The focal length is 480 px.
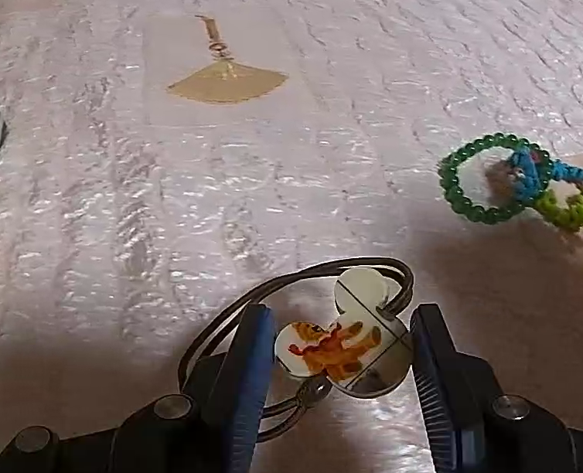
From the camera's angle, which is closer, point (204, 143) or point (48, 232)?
point (48, 232)

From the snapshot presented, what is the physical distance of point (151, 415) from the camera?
0.079 metres

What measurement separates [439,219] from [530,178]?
0.049 meters

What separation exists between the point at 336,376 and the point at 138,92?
8.91 inches

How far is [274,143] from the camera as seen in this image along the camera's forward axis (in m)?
0.248

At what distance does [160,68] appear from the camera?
0.289 m

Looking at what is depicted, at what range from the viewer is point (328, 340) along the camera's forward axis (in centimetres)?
12.3

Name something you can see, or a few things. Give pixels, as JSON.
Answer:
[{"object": "brown cord", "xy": [346, 342]}]

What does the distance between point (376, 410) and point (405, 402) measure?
0.012 metres

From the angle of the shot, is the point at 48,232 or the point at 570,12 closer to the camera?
the point at 48,232

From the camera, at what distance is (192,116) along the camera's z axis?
26.1 centimetres

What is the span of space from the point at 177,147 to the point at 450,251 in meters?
0.149

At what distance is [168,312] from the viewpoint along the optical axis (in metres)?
0.191

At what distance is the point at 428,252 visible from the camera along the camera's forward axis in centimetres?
20.8

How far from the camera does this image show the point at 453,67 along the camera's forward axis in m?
0.293

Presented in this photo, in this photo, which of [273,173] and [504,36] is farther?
[504,36]

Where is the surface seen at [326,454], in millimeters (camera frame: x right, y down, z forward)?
(11, 78, 158)

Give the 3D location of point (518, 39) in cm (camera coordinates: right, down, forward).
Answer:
(17.7, -15.4, 32.1)
